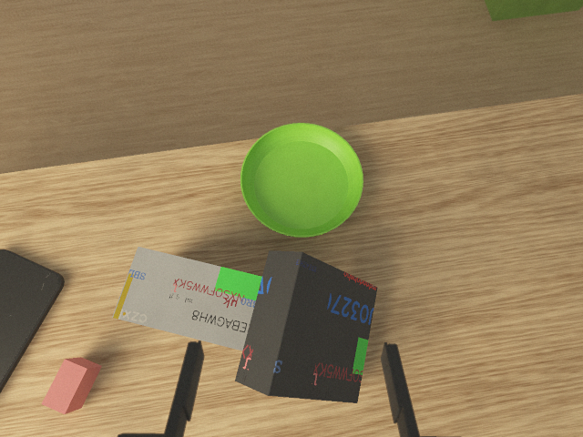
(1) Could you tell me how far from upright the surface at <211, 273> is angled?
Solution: 90°
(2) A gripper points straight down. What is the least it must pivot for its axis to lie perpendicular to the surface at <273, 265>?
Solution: 44°
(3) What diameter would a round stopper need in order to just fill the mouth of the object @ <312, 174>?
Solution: 11.8 cm
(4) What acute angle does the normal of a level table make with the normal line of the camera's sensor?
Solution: 17°
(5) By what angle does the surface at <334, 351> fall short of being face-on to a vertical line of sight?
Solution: 46°
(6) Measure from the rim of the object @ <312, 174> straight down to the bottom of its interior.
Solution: 1.6 cm
